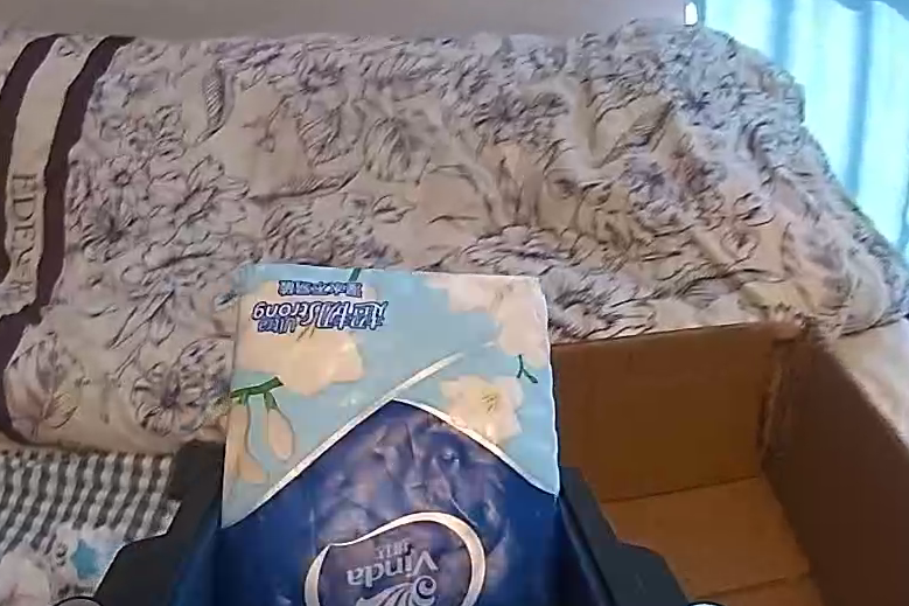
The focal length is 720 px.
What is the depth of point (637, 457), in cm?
49.7
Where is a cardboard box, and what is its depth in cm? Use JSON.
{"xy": [733, 450], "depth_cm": 49.7}
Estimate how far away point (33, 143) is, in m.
0.85
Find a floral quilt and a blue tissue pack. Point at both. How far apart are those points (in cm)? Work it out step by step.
Floral quilt: at (72, 202), depth ≈ 84.3 cm
Blue tissue pack: at (390, 540), depth ≈ 9.8 cm
Gap across the image ≈ 42.9 cm
Depth gap = 84.3 - 9.8 = 74.5 cm
Distance = sqrt(gap across the image^2 + depth gap^2) = sqrt(42.9^2 + 74.5^2) = 86.0 cm
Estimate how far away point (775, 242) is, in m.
0.60
